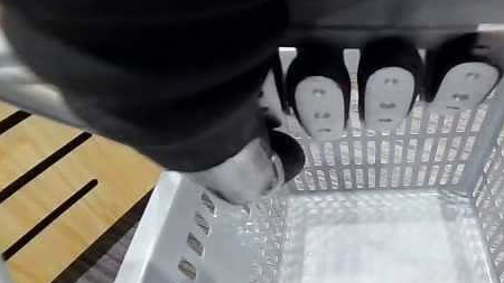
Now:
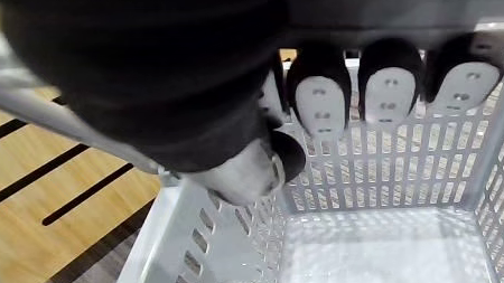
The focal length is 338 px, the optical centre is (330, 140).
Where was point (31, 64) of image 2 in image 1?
on the gripper
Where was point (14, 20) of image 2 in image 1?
on the gripper
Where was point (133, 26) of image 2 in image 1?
on the gripper
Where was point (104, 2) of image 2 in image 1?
on the gripper
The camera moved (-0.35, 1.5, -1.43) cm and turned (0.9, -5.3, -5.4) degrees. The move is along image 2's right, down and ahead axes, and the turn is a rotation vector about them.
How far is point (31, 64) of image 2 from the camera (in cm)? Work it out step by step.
Match in image 1: it moves with the camera, so can't triangulate
Depth ≈ 5.5 cm
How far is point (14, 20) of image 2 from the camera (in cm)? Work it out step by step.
Match in image 1: it moves with the camera, so can't triangulate
Depth ≈ 4.9 cm
